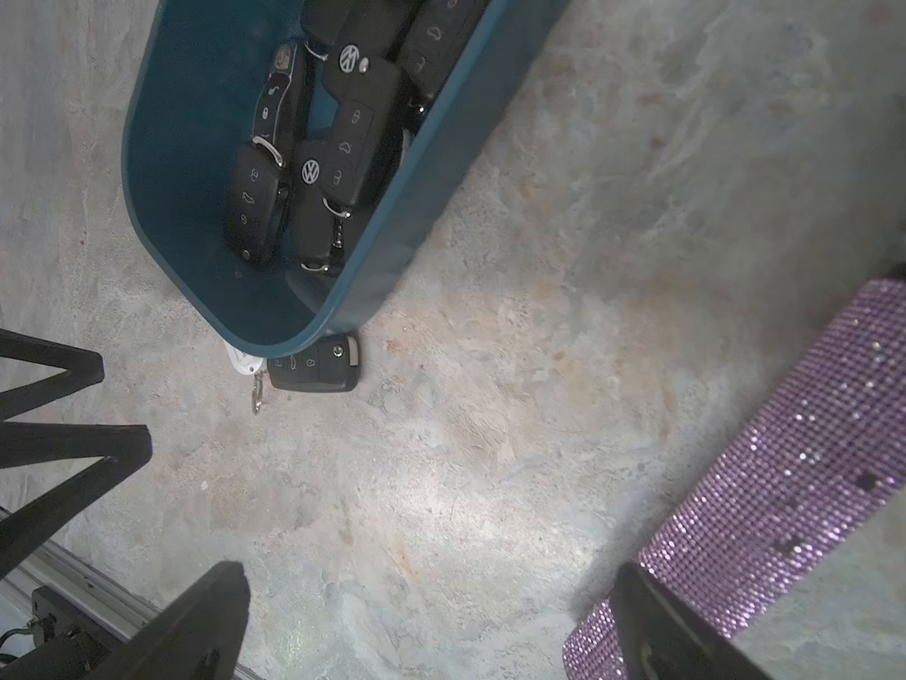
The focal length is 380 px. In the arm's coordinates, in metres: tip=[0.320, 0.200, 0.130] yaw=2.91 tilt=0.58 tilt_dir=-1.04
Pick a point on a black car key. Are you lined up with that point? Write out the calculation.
Black car key: at (323, 369)
Spot straight below the gripper: (522, 447)
Error right in the picture ≈ -0.116 m
Error up in the picture ≈ 0.035 m
Picture right, in the arm's axes = (cos(yaw), sin(yaw)) = (cos(2.91), sin(2.91)) = (-0.973, 0.230)
Picture up, in the arm's axes = (-sin(yaw), cos(yaw)) = (-0.230, -0.973)
Move = error right × picture right + error up × picture up = -0.116 × (-0.973, 0.230) + 0.035 × (-0.230, -0.973) = (0.105, -0.061) m
Goal = tip + move = (0.320, 0.200) + (0.105, -0.061) = (0.425, 0.139) m
Length of the move = √(0.105² + (-0.061)²) = 0.121 m
Lined up (within 0.02 m)? 0.121 ≥ 0.02, so no
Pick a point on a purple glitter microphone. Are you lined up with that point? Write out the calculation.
Purple glitter microphone: at (824, 480)
Spot straight below the gripper: (522, 447)
Error right in the picture ≈ 0.104 m
Error up in the picture ≈ 0.013 m (measured in the arm's xy plane; from this camera angle, the point appears below the landing spot)
Picture right, in the arm's axes = (cos(yaw), sin(yaw)) = (cos(2.91), sin(2.91)) = (-0.973, 0.230)
Picture up, in the arm's axes = (-sin(yaw), cos(yaw)) = (-0.230, -0.973)
Move = error right × picture right + error up × picture up = 0.104 × (-0.973, 0.230) + 0.013 × (-0.230, -0.973) = (-0.104, 0.011) m
Goal = tip + move = (0.320, 0.200) + (-0.104, 0.011) = (0.216, 0.211) m
Length of the move = √((-0.104)² + 0.011²) = 0.105 m
Lined up (within 0.02 m)? 0.105 ≥ 0.02, so no
